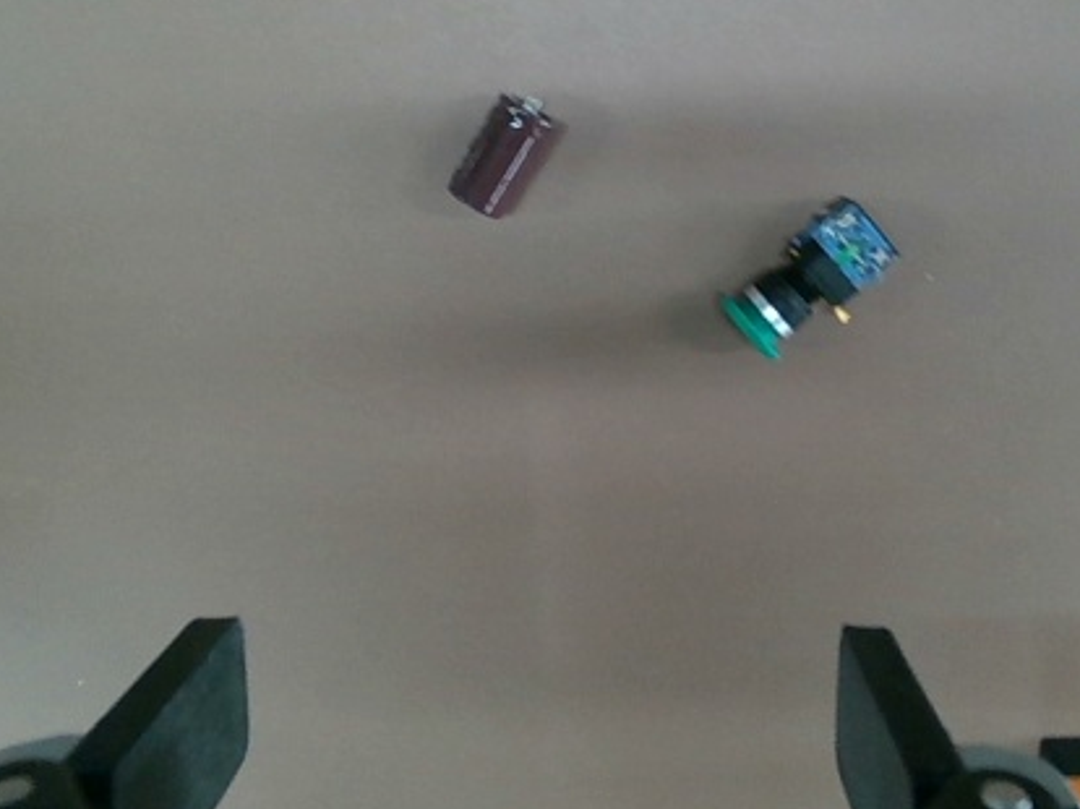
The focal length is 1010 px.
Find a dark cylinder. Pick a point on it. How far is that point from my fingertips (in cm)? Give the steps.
Where the fingertips would meet: pixel (550, 645), depth: about 16.4 cm
Dark cylinder: pixel (502, 152), depth: about 45.2 cm
Forward = object depth - fingertip depth = 45.2 - 16.4 = 28.8 cm
Right of the fingertips: about -4.1 cm
Down from the fingertips: about -11.6 cm
Distance = sqrt(forward^2 + right^2 + down^2) = sqrt(28.8^2 + (-4.1)^2 + (-11.6)^2) = 31.3 cm
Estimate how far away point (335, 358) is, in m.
0.501
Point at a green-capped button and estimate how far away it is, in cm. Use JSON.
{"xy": [807, 283], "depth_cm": 46.8}
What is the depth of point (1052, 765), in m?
0.534
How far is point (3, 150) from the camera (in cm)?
48.1
